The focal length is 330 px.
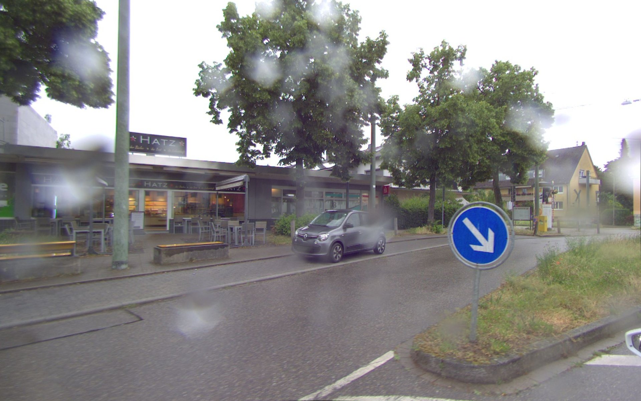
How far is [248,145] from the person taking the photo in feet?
54.4

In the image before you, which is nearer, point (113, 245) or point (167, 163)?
point (113, 245)

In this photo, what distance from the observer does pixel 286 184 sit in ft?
73.0

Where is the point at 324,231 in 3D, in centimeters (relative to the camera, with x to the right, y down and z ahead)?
(3, 82, 996)

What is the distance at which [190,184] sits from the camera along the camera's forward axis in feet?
62.6

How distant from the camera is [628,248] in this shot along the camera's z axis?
8.27m

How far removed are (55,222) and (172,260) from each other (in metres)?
10.6

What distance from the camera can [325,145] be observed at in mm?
15835

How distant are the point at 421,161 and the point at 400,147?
124 inches

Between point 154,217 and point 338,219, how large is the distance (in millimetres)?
15237

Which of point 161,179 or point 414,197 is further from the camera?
point 414,197

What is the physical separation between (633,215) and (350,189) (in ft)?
151

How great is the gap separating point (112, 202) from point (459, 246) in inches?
316

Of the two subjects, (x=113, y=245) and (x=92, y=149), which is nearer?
(x=113, y=245)

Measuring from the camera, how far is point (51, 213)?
17070 millimetres

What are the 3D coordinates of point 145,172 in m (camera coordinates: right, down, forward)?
(-9.64, -1.57, 17.87)

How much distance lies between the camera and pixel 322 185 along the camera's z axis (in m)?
23.7

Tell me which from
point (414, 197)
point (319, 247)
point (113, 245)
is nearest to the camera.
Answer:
point (113, 245)

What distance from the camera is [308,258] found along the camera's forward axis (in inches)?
393

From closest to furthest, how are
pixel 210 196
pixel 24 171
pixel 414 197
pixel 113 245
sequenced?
pixel 113 245
pixel 24 171
pixel 210 196
pixel 414 197

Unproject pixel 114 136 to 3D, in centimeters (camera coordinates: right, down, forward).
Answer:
(-516, -156, 813)

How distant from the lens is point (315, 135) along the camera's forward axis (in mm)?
14971

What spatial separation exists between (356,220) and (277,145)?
21.7ft
